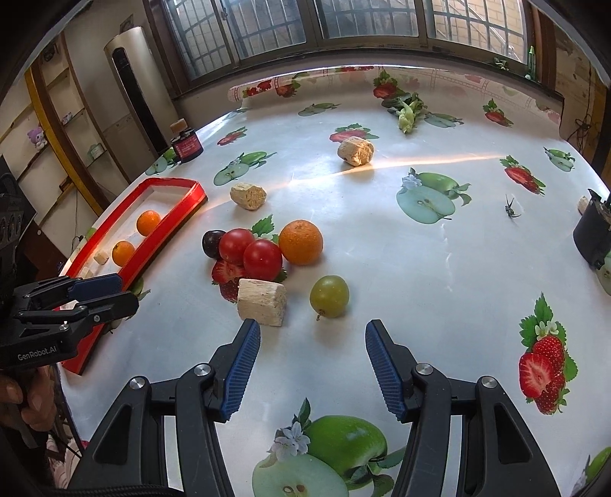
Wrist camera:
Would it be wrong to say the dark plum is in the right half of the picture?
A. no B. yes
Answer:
B.
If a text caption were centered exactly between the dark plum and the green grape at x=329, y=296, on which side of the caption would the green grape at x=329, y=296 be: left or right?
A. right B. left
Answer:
A.
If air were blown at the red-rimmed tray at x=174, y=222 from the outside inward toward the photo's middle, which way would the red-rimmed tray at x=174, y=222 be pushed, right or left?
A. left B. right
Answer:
B.
